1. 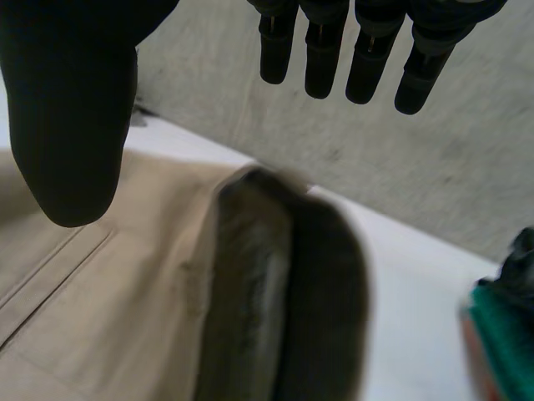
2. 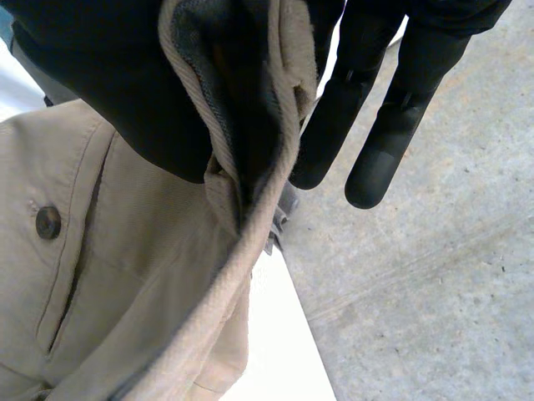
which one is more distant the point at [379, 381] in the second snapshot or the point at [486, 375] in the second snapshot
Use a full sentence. Between the point at [379, 381] in the second snapshot and the point at [486, 375] in the second snapshot, the more distant from the lens is the point at [379, 381] in the second snapshot.
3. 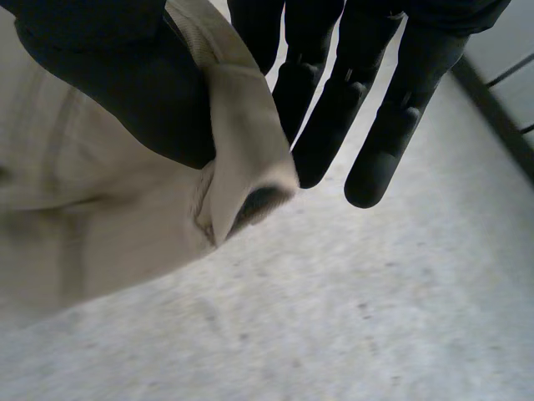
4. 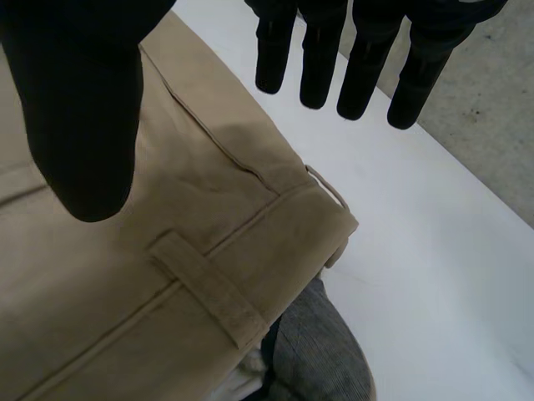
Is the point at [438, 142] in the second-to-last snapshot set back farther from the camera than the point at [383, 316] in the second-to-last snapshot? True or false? true
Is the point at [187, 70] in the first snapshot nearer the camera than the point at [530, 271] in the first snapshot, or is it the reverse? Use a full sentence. Between the point at [187, 70] in the first snapshot and the point at [530, 271] in the first snapshot, the one more in the foreground is the point at [530, 271] in the first snapshot.
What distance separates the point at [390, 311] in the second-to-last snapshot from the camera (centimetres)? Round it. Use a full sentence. The point at [390, 311] in the second-to-last snapshot is at a depth of 70 centimetres.
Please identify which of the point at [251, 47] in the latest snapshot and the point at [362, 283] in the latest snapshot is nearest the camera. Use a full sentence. Out of the point at [251, 47] in the latest snapshot and the point at [362, 283] in the latest snapshot, closest to the camera is the point at [362, 283] in the latest snapshot.
